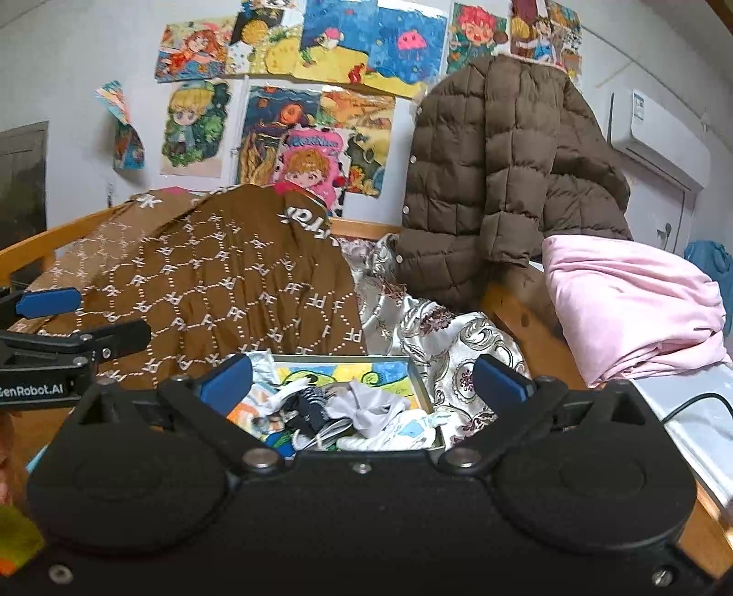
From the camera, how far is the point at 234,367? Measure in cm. 11.3 centimetres
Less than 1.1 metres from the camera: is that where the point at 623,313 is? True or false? true
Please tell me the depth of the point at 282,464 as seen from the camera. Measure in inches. 2.3 inches
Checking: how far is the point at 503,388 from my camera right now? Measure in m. 0.105 metres
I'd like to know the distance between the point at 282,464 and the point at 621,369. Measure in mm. 681 millimetres
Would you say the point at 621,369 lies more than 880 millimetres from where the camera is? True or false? false
